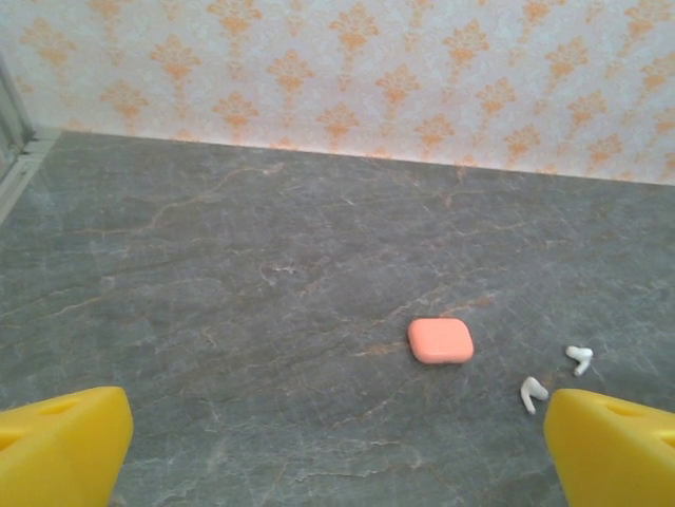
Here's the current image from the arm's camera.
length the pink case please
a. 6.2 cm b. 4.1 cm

a

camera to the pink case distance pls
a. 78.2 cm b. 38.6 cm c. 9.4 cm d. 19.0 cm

b

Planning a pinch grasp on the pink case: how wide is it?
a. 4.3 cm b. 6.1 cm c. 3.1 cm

a

